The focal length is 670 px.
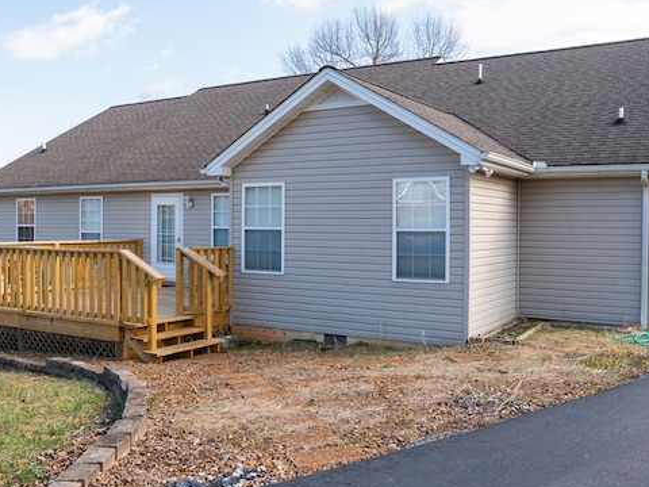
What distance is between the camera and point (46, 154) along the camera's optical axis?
18.8 metres

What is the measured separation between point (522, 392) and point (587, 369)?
4.87 ft

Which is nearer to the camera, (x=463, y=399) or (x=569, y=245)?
(x=463, y=399)

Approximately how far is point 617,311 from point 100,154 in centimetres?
1267

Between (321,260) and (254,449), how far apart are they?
567 centimetres

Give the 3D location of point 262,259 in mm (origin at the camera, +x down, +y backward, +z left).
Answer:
(262, -11269, 1039)

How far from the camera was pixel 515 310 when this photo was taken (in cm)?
1142

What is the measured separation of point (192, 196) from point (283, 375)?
23.1 feet

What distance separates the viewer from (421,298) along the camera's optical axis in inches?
387

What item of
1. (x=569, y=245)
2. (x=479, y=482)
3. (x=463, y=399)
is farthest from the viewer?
(x=569, y=245)

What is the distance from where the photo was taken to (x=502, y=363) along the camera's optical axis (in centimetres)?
818

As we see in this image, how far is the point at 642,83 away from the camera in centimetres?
1239

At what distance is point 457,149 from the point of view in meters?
9.14

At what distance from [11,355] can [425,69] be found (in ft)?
36.2

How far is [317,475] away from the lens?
466 centimetres

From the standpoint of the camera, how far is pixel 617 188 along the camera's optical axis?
1075cm

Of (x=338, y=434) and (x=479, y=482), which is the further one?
(x=338, y=434)

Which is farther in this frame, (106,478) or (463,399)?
(463,399)

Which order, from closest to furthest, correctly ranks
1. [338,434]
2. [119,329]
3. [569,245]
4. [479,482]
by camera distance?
[479,482] → [338,434] → [119,329] → [569,245]

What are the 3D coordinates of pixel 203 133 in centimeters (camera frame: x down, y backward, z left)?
(-267, -1609, 293)

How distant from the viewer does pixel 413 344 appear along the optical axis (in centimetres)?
986

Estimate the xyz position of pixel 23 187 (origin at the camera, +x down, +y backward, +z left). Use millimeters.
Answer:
(-1412, -16697, 7571)

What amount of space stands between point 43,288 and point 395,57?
3403 centimetres
